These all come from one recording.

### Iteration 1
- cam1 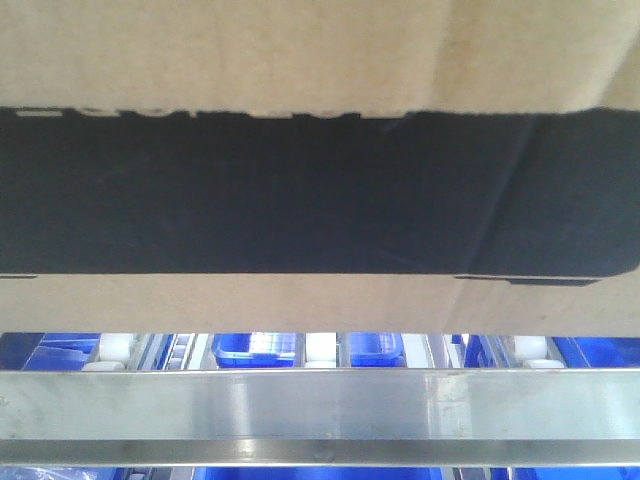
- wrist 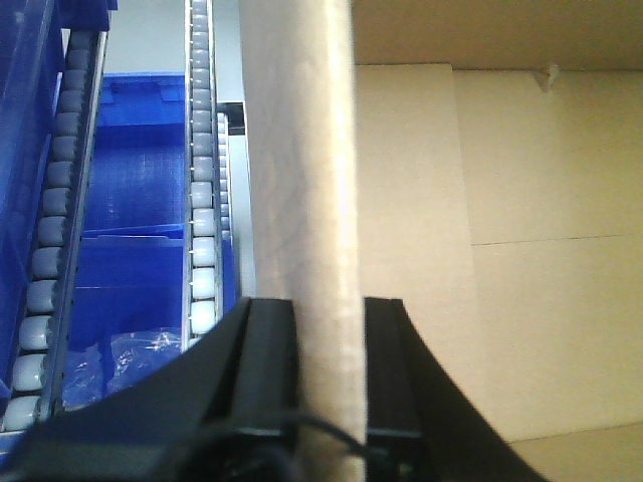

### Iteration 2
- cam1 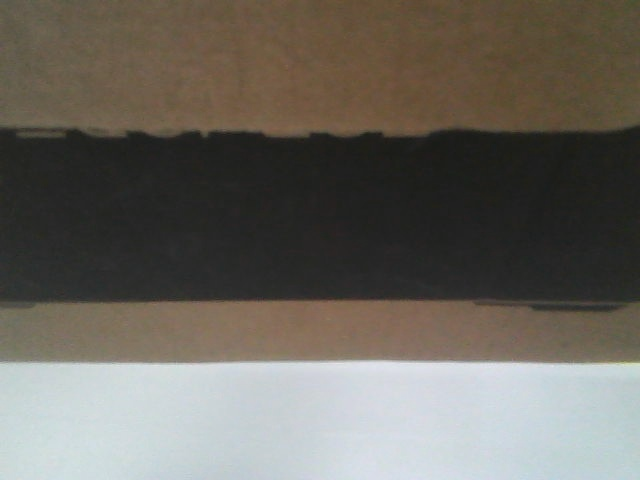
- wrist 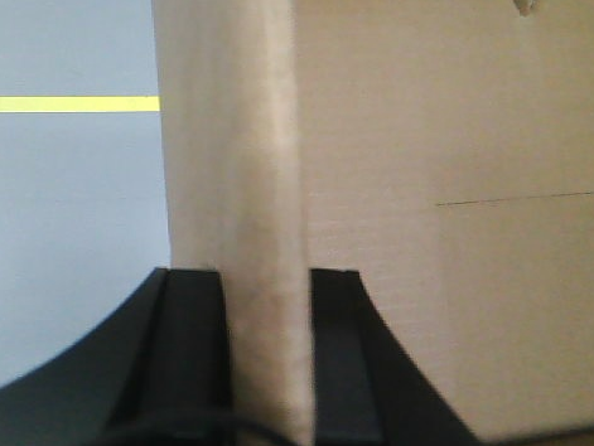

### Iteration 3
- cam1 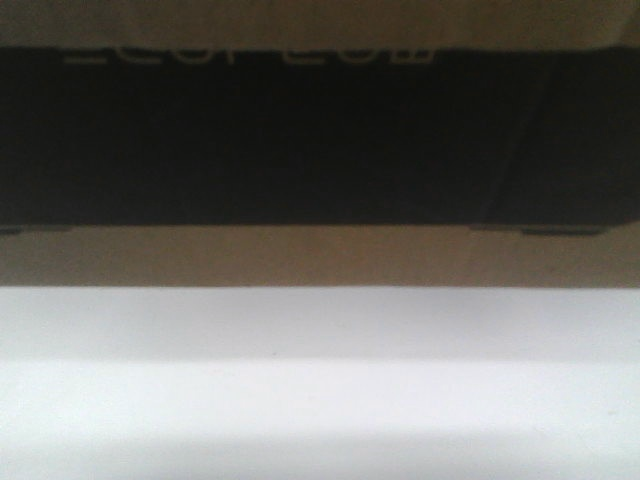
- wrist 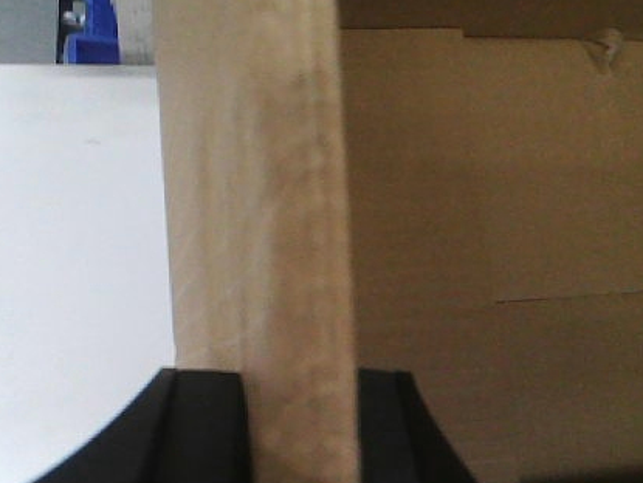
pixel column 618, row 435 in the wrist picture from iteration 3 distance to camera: 367 millimetres.
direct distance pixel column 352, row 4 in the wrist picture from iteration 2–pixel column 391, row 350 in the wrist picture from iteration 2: 285 millimetres.
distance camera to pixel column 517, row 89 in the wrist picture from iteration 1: 378 millimetres.
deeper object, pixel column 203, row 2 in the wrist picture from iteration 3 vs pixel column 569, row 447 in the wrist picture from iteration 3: Pixel column 569, row 447 in the wrist picture from iteration 3.
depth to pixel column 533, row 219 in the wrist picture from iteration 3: 374 millimetres.
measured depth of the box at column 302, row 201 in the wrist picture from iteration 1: 95 millimetres.
